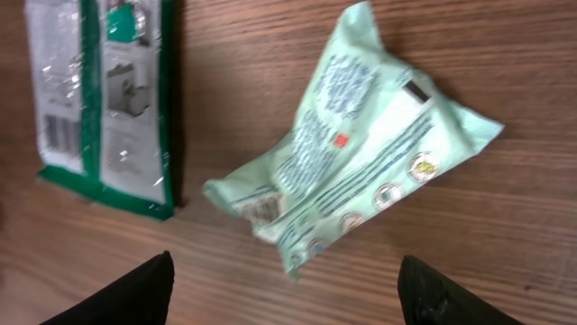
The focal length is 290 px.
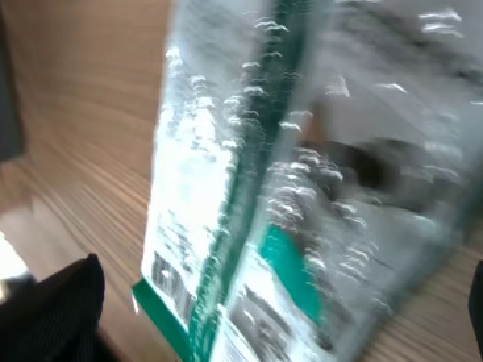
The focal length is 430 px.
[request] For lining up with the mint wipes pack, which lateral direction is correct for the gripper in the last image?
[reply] Right.
